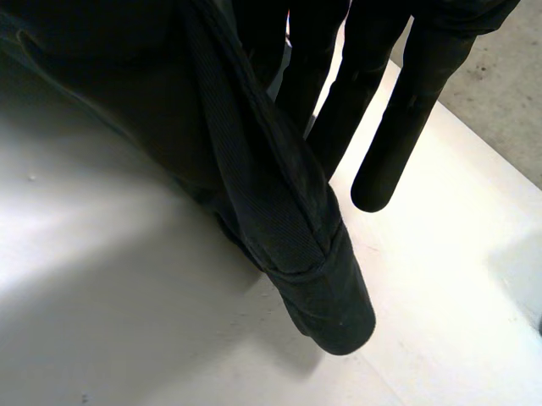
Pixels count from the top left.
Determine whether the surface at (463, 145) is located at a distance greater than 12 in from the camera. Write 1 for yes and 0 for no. 1
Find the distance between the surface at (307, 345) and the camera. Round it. Roughly 24 cm from the viewpoint.
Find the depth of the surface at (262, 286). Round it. Roughly 25 cm.
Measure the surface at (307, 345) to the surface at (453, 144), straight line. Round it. Close to 39 cm.
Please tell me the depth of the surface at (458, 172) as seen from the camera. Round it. About 44 cm.
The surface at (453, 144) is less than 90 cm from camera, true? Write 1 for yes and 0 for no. 1
